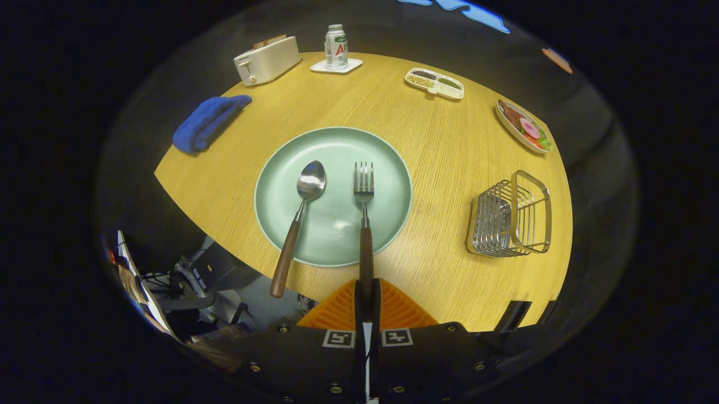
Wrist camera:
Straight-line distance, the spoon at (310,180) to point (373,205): 0.093 m.
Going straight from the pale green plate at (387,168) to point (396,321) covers 0.218 m.
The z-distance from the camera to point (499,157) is 0.276 m.
